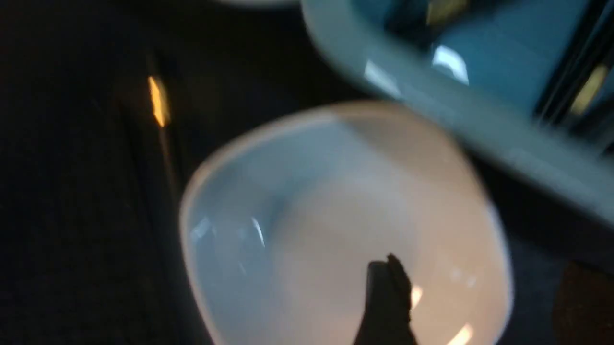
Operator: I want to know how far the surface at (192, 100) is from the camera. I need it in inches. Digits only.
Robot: 8.5
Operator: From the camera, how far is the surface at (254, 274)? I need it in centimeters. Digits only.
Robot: 20.7
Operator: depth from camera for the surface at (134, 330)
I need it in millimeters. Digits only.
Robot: 222
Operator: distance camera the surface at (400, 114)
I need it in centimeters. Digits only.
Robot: 17.9
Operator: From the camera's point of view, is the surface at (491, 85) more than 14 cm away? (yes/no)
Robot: yes
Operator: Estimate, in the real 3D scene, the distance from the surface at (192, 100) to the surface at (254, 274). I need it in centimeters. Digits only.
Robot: 9.1
